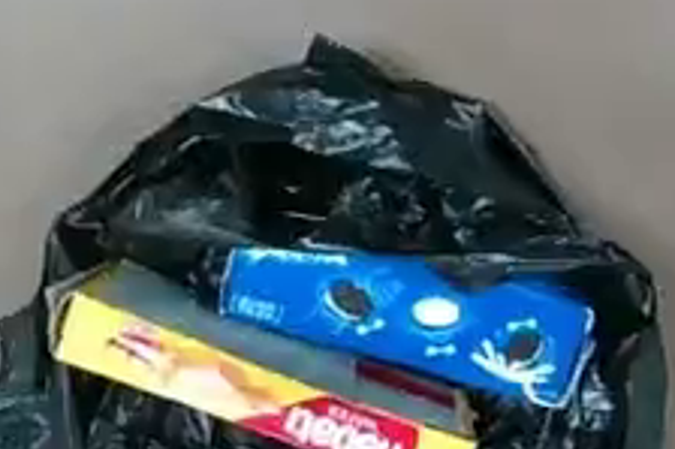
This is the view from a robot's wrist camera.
<question>What width must the gripper clear to close on the blue packet, in inches? Roughly is fine. Say it as you would aloud.</question>
<answer>two inches</answer>
<question>Determine the length of the blue packet. Measure in inches. Roughly is fine. Say it as you would aloud.</question>
<answer>seven inches</answer>
<question>What is the depth value of the blue packet, in inches? Roughly is fine. Say it as you would aloud.</question>
<answer>twenty-two inches</answer>
